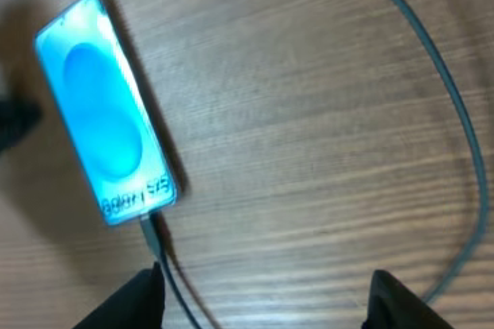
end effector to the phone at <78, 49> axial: 8 in.
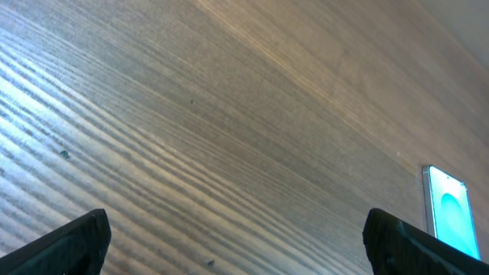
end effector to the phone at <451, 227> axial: 5 in.
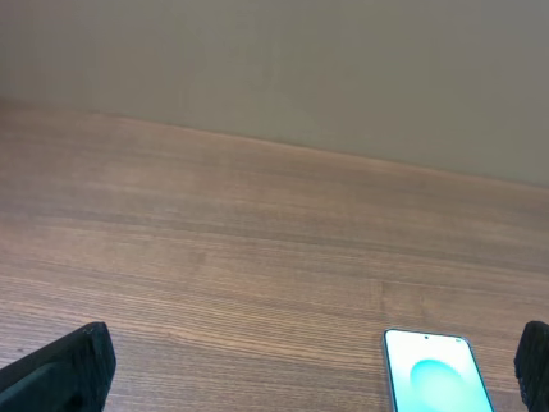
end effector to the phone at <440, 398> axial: 5 in.
